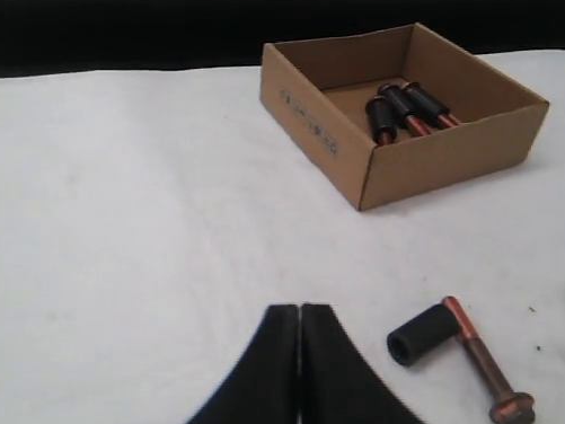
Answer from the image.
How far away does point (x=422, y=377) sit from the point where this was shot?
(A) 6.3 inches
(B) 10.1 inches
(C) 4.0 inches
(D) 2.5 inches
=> B
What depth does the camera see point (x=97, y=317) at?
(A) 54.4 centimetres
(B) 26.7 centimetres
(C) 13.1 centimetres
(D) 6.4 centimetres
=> B
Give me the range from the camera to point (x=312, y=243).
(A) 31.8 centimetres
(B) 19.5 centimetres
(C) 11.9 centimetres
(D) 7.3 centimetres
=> A
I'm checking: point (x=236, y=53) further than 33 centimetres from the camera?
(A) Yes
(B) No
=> A
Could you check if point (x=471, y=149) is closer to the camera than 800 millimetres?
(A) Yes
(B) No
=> A
